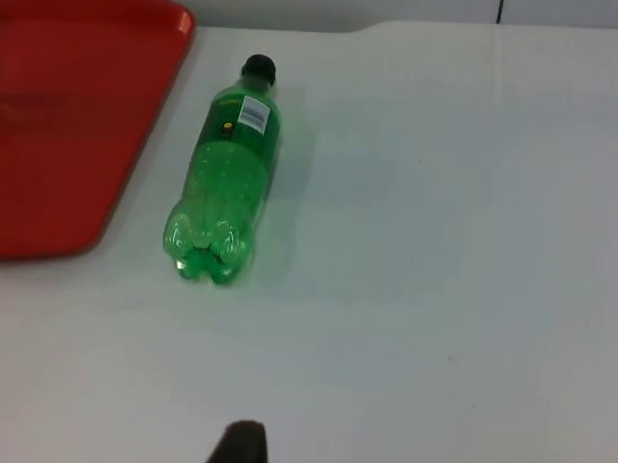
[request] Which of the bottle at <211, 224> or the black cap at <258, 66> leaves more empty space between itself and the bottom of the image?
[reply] the black cap
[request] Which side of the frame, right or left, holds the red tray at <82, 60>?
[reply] left
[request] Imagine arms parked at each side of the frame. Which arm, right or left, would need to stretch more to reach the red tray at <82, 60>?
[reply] right
